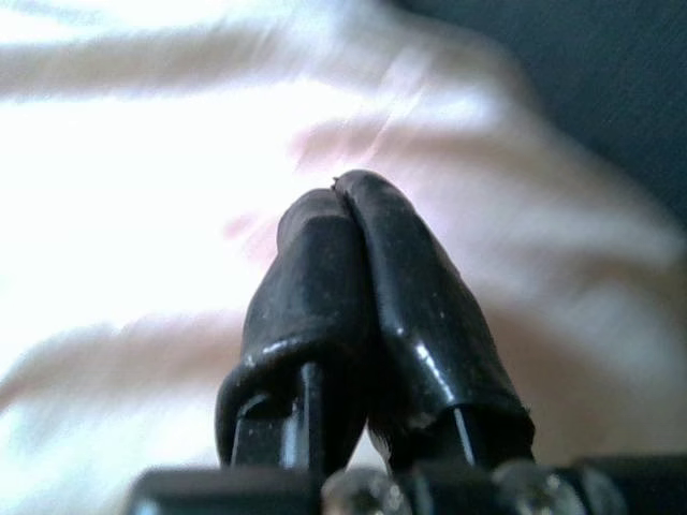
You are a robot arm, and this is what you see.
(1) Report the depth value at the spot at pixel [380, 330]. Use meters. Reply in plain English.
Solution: The spot at pixel [380, 330] sits 0.058 meters from the camera.
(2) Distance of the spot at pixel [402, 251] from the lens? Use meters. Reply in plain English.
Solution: The distance from the camera to the spot at pixel [402, 251] is 0.062 meters.
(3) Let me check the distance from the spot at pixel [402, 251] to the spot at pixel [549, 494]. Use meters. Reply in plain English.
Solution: The estimated distance from the spot at pixel [549, 494] to the spot at pixel [402, 251] is 0.036 meters.
